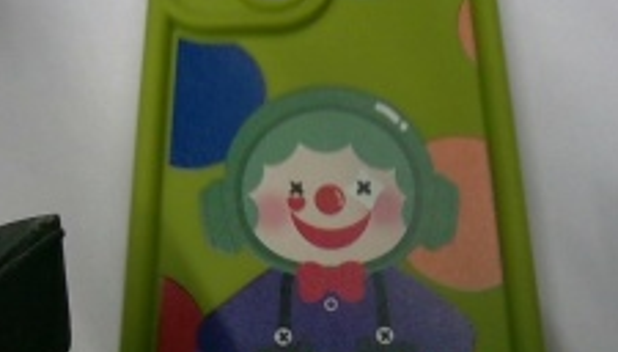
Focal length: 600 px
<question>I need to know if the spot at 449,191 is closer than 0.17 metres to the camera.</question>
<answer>yes</answer>
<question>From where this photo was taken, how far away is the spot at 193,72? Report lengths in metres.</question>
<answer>0.126</answer>
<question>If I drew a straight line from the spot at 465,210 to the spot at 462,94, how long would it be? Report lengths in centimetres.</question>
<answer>2.5</answer>
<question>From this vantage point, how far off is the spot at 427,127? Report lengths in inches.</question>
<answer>4.7</answer>
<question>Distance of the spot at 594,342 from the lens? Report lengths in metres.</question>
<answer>0.115</answer>
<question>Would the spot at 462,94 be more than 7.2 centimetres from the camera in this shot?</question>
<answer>yes</answer>
